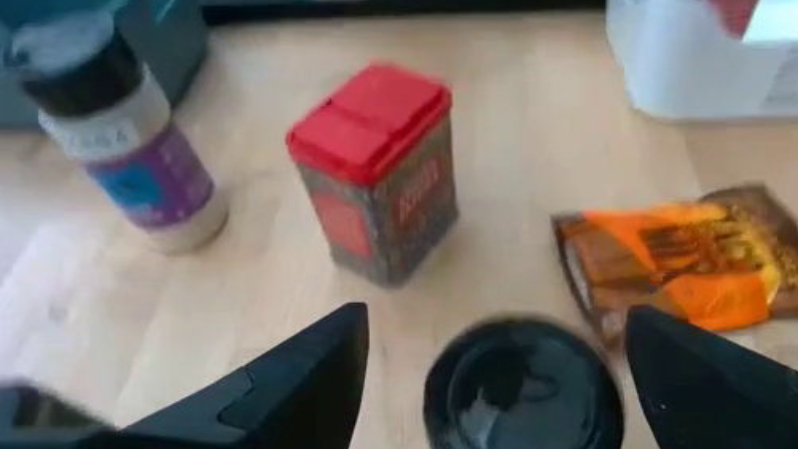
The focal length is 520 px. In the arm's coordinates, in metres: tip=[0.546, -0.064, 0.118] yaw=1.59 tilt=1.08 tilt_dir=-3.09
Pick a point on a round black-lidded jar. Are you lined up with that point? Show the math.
Round black-lidded jar: pixel (524, 413)
Spot straight below the gripper: (496, 359)
Error right in the picture ≈ 0.006 m
Error up in the picture ≈ -0.013 m
Picture right, in the arm's axes = (cos(yaw), sin(yaw)) = (cos(1.59), sin(1.59)) = (-0.019, 1.000)
Picture up, in the arm's axes = (-sin(yaw), cos(yaw)) = (-1.000, -0.019)
Move = error right × picture right + error up × picture up = 0.006 × (-0.019, 1.000) + (-0.013) × (-1.000, -0.019) = (0.013, 0.006) m
Target = tip + move = (0.546, -0.064) + (0.013, 0.006) = (0.559, -0.058) m
Distance to move = √(0.013² + 0.006²) = 0.014 m
Lined up (within 0.02 m)? 0.014 < 0.02, so yes
